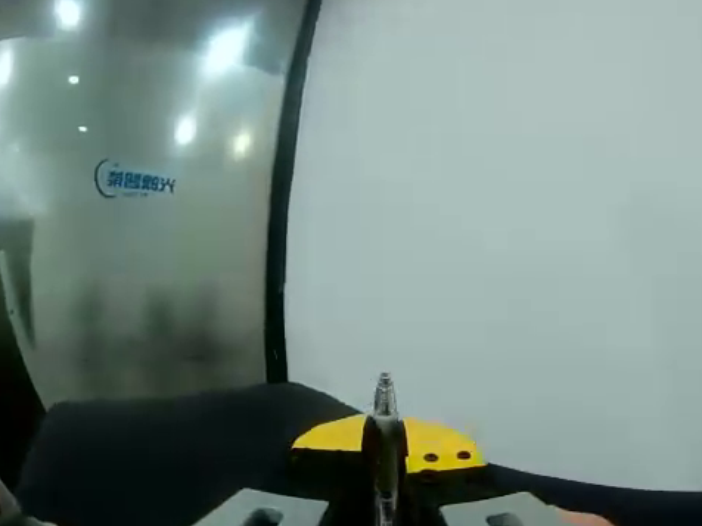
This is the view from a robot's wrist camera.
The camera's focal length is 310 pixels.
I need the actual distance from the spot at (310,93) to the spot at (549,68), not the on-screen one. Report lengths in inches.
28.6 inches.
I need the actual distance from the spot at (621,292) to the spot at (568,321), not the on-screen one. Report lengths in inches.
3.2 inches.
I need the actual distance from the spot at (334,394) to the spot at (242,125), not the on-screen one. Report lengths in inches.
31.0 inches.
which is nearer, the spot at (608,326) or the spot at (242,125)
The spot at (608,326).
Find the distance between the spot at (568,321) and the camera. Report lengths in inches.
12.5 inches.
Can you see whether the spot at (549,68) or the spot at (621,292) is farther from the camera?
The spot at (549,68).
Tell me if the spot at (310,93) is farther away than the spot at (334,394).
Yes.
